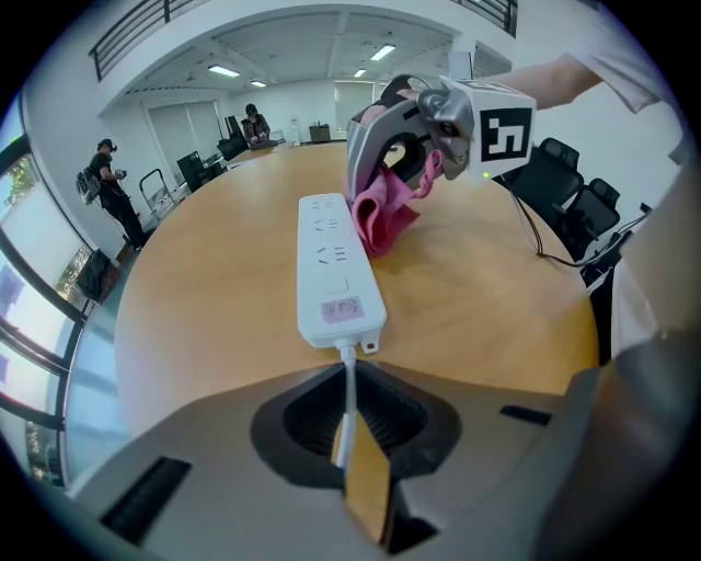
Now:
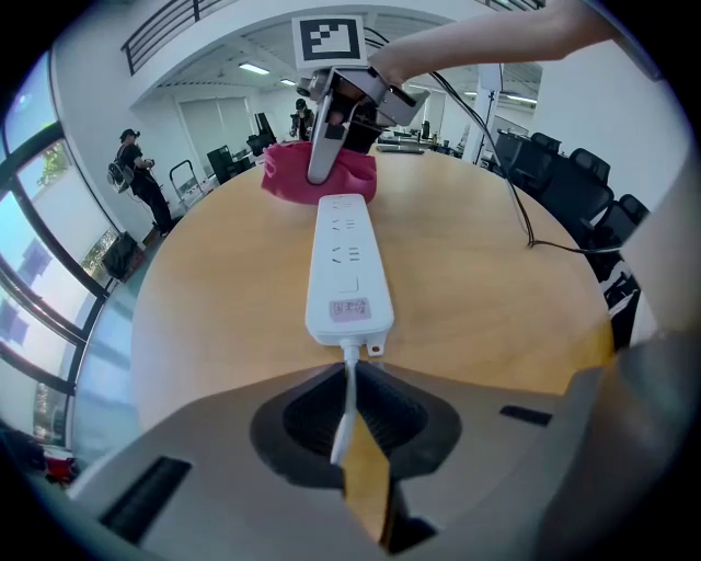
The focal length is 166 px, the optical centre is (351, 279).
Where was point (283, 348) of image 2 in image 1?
[276, 356]
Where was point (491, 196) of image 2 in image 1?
[468, 191]
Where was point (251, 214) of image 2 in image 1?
[230, 218]
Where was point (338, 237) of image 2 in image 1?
[323, 237]
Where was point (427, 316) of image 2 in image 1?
[418, 310]
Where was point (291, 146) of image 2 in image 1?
moved
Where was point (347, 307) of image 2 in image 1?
[339, 307]
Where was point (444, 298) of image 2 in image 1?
[432, 291]
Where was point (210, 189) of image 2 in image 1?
[182, 197]
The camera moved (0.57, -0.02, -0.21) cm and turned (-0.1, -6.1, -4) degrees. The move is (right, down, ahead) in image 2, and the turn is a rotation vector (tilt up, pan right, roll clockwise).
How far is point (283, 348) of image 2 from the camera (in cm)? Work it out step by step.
In image 1: (276, 356)
Lens distortion: too large to triangulate
Depth ~ 12.4 cm
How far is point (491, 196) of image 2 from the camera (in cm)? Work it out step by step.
In image 1: (468, 191)
Lens distortion: too large to triangulate
Depth ~ 29.1 cm
